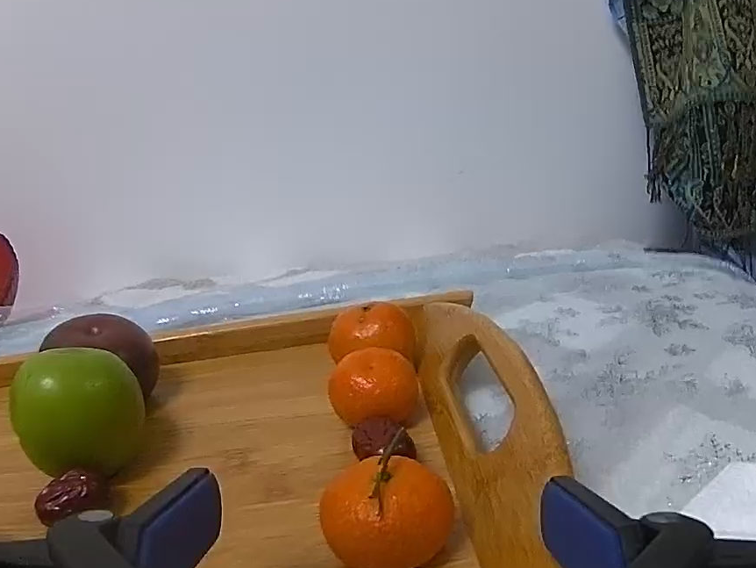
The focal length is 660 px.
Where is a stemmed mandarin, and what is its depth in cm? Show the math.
Location: (386, 514)
Opposite edges: (324, 538), (450, 493)
Size in the image = √((450 − 324)² + (538 − 493)²) = 134 px
Physical size ≈ 3.9 cm
Distance from the camera = focal length × physical size / size in the image = 660 × 3.9 / 134 = 19.2 cm
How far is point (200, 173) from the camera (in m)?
0.700
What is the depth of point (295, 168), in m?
0.707
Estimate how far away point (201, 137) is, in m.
0.688
